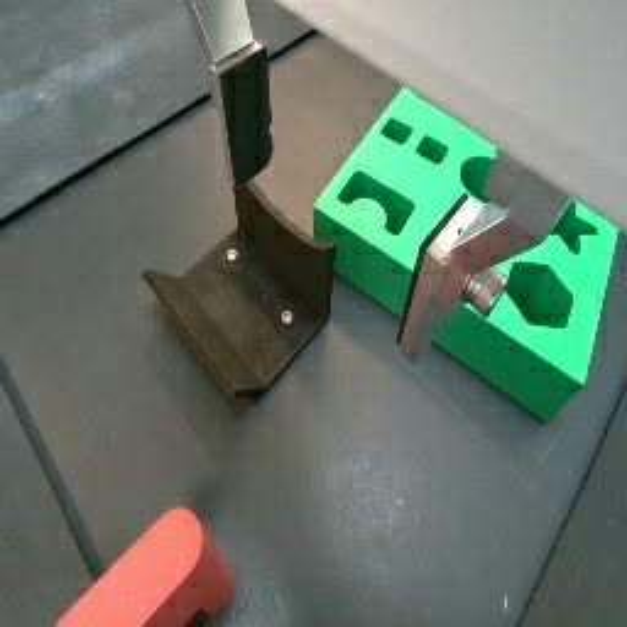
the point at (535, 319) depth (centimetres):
34
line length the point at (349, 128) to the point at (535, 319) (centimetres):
27
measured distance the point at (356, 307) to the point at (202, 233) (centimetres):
17
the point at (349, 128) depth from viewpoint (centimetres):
47
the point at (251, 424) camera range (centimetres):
30
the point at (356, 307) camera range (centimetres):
35
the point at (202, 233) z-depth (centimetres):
39
